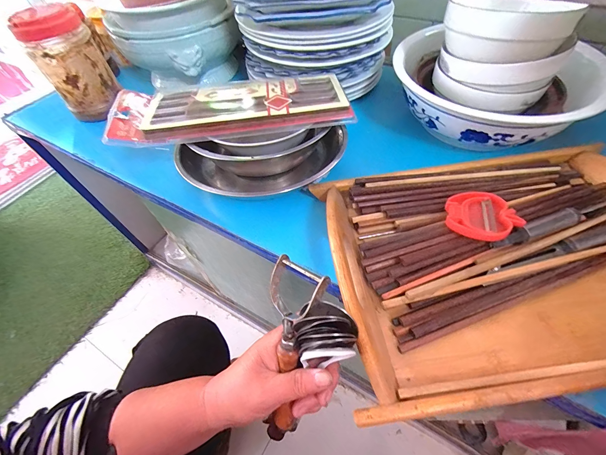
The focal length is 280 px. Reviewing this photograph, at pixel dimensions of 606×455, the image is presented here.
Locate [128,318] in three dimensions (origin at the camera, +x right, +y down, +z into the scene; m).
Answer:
(-0.612, 0.318, 0.978)

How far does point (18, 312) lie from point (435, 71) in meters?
1.46

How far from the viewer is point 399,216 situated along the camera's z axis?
12.35 inches

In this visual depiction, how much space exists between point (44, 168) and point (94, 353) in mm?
1019

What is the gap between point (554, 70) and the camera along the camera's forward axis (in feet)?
1.08

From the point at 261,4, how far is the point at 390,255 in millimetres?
358

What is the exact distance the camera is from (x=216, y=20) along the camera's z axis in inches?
18.15

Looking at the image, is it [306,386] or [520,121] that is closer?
[306,386]

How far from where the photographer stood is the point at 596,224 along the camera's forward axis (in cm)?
28.2

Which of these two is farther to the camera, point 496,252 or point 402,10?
point 402,10

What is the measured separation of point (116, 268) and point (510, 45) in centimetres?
126.5

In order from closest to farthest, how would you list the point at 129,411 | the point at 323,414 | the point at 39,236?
1. the point at 129,411
2. the point at 323,414
3. the point at 39,236

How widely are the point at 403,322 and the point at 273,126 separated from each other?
25.8 cm

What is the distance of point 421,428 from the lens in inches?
28.12

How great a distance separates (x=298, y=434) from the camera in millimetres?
730

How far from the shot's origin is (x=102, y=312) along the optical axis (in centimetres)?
97.1

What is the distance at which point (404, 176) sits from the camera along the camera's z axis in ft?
1.11

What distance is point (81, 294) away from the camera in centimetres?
101.7

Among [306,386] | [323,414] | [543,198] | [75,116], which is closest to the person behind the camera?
[306,386]

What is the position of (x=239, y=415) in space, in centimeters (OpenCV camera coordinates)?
(-5.2, 15.4, 22.9)

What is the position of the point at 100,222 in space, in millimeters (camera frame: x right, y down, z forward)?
(-872, -23, 1205)

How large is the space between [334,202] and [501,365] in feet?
0.69

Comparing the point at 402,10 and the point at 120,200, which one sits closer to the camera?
the point at 402,10
